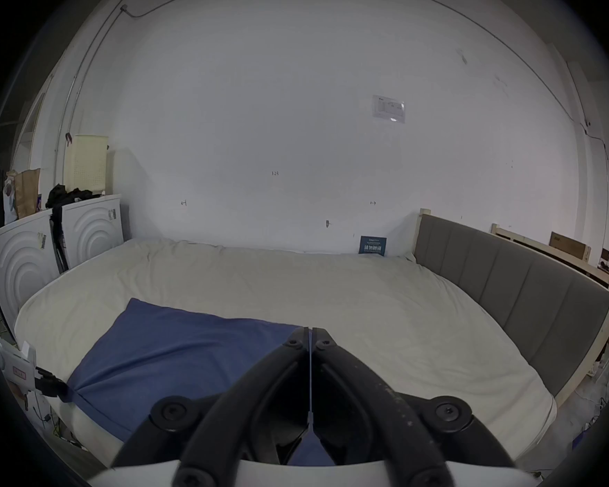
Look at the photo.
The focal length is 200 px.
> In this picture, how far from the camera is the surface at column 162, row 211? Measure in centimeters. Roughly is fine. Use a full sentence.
The surface at column 162, row 211 lies at roughly 120 cm from the camera.
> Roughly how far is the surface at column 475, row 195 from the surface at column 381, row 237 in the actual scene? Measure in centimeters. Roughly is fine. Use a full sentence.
Going straight from the surface at column 475, row 195 to the surface at column 381, row 237 covers 87 cm.
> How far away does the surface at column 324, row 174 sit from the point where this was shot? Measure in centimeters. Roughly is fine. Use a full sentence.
The distance from the camera to the surface at column 324, row 174 is 112 cm.
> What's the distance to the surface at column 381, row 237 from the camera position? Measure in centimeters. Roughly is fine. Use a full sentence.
The distance between the lens and the surface at column 381, row 237 is 121 cm.
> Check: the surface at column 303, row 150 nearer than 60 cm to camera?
No.
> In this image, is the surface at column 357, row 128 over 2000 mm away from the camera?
No.
